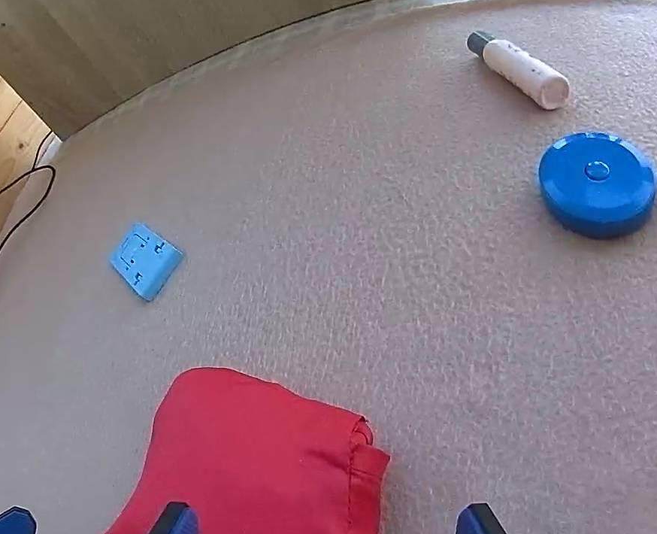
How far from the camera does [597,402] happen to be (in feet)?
0.433

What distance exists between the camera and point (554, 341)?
5.90 inches

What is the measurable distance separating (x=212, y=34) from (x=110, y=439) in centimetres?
38.7

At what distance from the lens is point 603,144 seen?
166 millimetres

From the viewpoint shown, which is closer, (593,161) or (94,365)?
(593,161)

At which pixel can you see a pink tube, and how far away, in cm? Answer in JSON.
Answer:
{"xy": [519, 71], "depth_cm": 20.5}

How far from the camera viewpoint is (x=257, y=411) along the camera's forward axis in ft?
0.511

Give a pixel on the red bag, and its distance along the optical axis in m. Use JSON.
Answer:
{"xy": [264, 522], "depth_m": 0.126}

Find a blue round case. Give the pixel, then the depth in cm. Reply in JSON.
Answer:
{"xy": [598, 183], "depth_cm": 15.8}

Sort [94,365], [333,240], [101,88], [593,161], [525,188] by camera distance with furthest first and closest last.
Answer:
1. [101,88]
2. [94,365]
3. [333,240]
4. [525,188]
5. [593,161]

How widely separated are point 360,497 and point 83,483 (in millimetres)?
196

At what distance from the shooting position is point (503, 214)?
7.35 inches

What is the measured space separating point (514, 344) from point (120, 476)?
0.689ft

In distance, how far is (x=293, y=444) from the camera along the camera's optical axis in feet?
0.468

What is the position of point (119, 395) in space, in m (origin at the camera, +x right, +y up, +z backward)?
(-0.125, -0.071, -0.249)

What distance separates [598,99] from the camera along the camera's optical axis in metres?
0.195

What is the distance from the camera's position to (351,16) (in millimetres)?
349

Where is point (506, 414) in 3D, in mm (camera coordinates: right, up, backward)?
(62, -48, -145)

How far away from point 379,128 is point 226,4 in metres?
0.258
